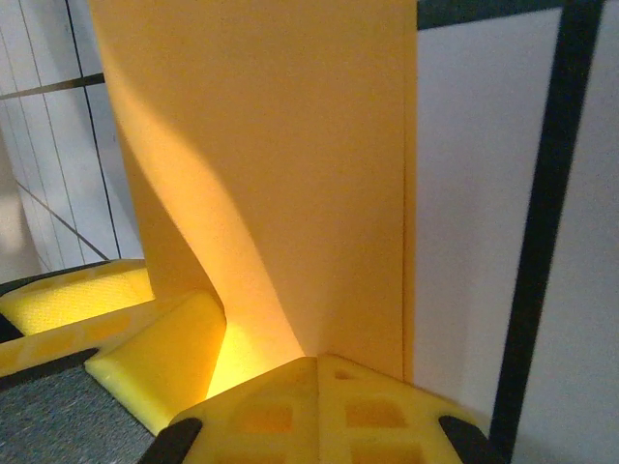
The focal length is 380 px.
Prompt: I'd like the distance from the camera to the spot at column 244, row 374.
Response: It's roughly 11.5 centimeters from the lens.

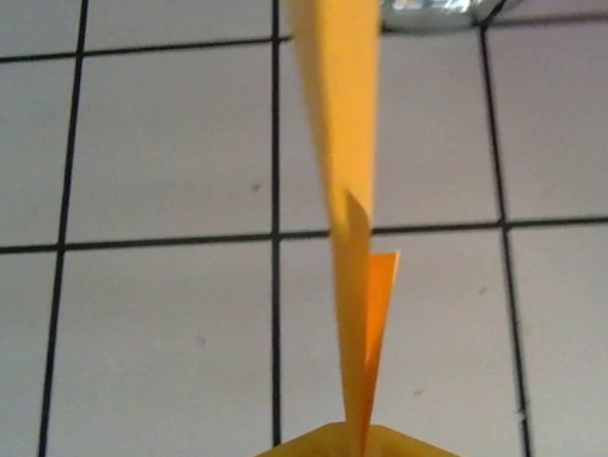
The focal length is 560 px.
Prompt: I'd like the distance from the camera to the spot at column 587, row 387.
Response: It's roughly 21.1 centimeters from the lens.

